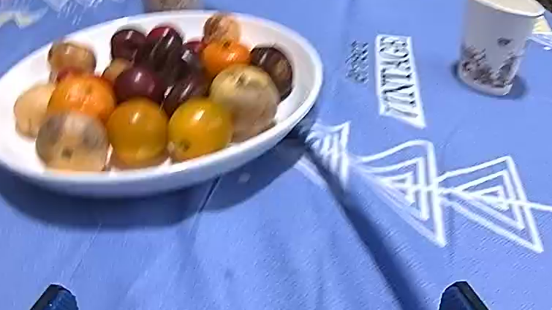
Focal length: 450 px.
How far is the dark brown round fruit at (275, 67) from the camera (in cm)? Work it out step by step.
Physical size ≈ 3.8 cm
Edge pixels: (258, 47), (292, 87)
Size in pixels = sqrt((292 - 258)^2 + (87 - 47)^2) = 52 px
Depth = focal length * physical size / size in pixels = 450 * 3.8 / 52 = 32.9 cm
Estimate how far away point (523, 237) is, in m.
0.22
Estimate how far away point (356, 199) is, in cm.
23.5
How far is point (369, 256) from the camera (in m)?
0.22
